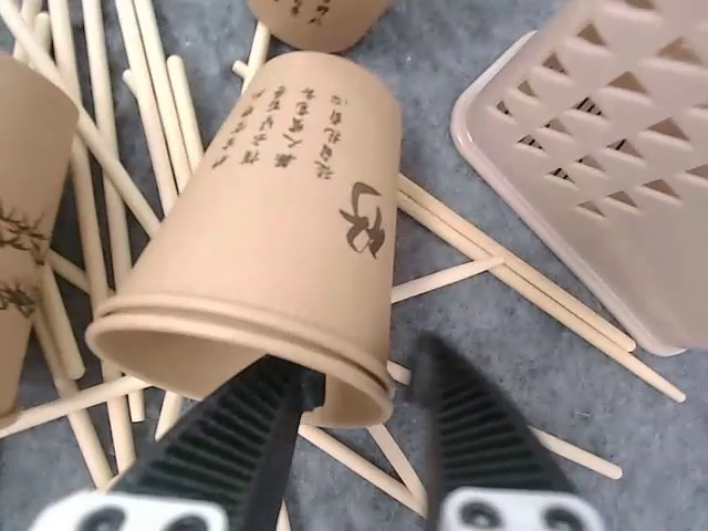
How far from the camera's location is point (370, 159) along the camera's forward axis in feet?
0.437

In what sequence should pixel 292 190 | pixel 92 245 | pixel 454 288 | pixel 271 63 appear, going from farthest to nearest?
pixel 454 288
pixel 92 245
pixel 271 63
pixel 292 190

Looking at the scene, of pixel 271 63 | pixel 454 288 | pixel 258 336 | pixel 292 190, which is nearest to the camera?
pixel 258 336

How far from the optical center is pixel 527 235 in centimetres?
20.8

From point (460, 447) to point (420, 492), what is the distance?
4.28 inches

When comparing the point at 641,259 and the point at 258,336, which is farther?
the point at 641,259

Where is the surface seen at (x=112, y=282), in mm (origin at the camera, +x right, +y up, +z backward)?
(-87, -6, -173)

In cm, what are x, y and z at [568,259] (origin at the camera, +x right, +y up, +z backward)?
(8.4, 0.3, -20.6)

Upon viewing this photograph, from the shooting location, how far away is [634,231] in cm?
16.7

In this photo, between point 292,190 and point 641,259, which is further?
point 641,259

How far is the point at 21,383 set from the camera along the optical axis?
0.163 m

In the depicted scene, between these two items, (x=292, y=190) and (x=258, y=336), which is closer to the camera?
(x=258, y=336)

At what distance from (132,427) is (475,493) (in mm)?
133

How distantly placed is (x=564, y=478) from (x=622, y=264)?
0.126 metres

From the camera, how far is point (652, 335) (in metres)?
0.206

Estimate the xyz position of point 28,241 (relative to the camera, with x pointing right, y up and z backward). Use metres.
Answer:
(-0.084, 0.006, -0.125)

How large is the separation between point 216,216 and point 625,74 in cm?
10.6

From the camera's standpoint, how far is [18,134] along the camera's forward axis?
119 millimetres

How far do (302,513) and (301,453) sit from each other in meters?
0.021

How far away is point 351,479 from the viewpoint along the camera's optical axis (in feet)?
0.601

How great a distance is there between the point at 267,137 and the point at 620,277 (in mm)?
144

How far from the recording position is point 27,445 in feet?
0.532

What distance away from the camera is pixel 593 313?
0.678 ft
